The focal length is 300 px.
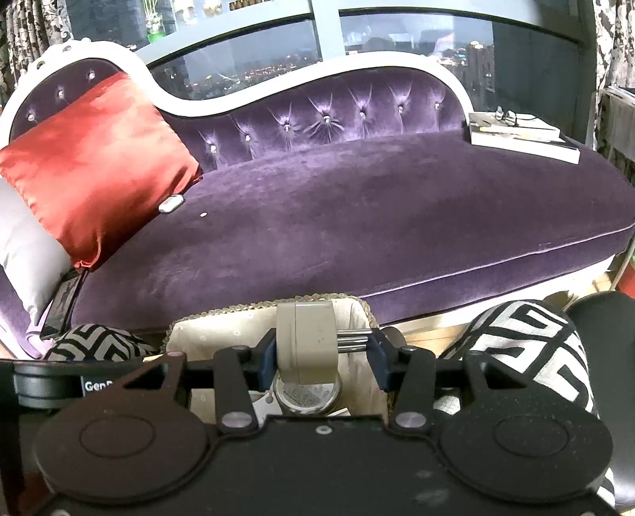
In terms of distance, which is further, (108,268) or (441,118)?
(441,118)

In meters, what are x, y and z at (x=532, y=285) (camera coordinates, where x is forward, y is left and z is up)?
(0.370, -0.310, -0.034)

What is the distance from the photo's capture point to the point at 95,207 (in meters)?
0.406

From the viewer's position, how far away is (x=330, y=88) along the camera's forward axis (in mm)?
613

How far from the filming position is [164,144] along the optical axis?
557mm

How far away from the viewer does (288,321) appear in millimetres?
116

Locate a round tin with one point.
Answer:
(308, 392)

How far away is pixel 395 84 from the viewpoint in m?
0.613

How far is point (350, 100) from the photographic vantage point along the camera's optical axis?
628 mm

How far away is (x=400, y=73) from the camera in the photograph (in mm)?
601

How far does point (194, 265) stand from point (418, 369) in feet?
1.220

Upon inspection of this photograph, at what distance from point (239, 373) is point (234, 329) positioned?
25.5 centimetres

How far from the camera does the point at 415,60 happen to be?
596 millimetres

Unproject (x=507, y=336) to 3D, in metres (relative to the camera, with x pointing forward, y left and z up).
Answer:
(0.140, -0.101, -0.041)

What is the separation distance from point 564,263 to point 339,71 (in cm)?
62.3

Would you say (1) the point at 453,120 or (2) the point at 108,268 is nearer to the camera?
(2) the point at 108,268

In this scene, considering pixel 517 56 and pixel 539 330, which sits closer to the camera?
pixel 539 330

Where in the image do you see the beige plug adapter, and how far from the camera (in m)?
(308, 337), 0.113 m

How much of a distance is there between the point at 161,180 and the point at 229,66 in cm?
48.3
